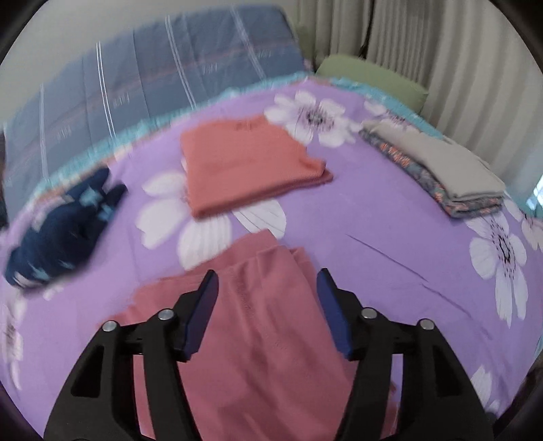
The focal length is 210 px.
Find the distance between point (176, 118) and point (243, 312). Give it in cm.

67.7

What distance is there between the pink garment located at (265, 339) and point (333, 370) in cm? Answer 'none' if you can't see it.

6.4

